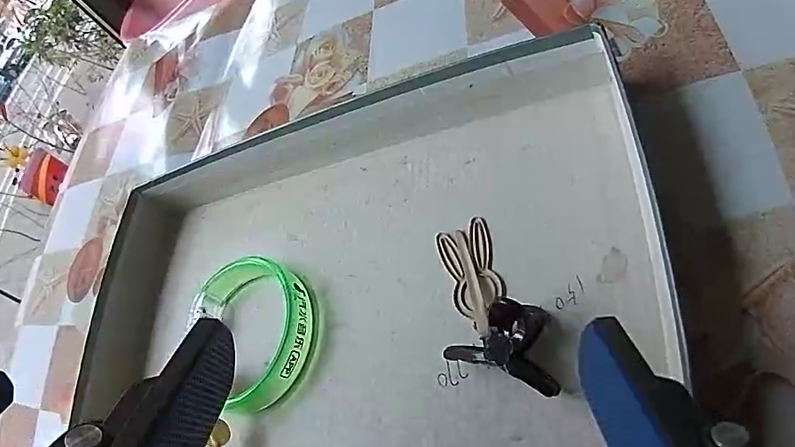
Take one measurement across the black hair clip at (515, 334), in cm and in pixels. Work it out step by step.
Actual size ~ 2.3 cm
Edges: (503, 368), (527, 305)
Size in pixels = sqrt((527 - 503)**2 + (368 - 305)**2) = 67 px
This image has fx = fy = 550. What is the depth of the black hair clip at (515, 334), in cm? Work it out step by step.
Distance from the camera = focal length * actual size / size in pixels = 550 * 2.3 / 67 = 18.9 cm
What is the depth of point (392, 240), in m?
0.242
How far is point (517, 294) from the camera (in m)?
0.199
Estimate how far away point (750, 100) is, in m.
0.191
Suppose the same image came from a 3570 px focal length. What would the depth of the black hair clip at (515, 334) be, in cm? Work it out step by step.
Distance from the camera = focal length * actual size / size in pixels = 3570 * 2.3 / 67 = 122.6 cm
